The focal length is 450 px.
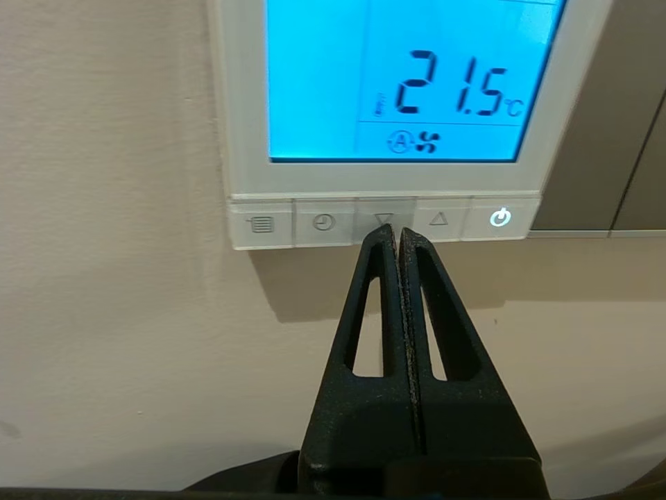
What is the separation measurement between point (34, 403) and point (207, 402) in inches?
2.31

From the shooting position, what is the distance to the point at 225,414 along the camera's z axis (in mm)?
185

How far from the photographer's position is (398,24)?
94mm

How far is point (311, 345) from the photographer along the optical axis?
0.17m

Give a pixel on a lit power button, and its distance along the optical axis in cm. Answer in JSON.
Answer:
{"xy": [500, 218], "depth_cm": 12.5}

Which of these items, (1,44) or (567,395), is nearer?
(1,44)

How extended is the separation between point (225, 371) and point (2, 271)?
3.01 inches

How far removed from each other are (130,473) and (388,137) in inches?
7.16

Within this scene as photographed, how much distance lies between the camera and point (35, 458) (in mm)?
182

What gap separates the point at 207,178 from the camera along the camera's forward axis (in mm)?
125

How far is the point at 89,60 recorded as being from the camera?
0.343 ft

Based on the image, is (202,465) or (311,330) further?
(202,465)

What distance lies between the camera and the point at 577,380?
0.21 metres

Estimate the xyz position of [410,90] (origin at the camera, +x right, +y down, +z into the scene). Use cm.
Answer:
(1.8, -3.6, 10.2)

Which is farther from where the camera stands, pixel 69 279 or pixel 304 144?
pixel 69 279

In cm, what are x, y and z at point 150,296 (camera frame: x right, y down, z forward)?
(-5.7, 1.5, 14.6)

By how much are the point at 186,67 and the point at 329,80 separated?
0.115 ft

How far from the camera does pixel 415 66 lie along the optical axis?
9.9 centimetres
